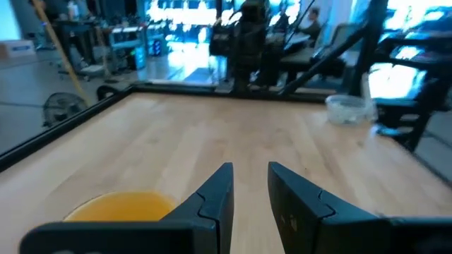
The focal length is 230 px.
The orange-yellow cup, relative to the gripper: left side or right side?
left
Work out how far the orange-yellow cup is from the camera's viewpoint.
approximately 18.1 centimeters
In this wrist-cam shot, should you move up or down to point straight at the orange-yellow cup?
down
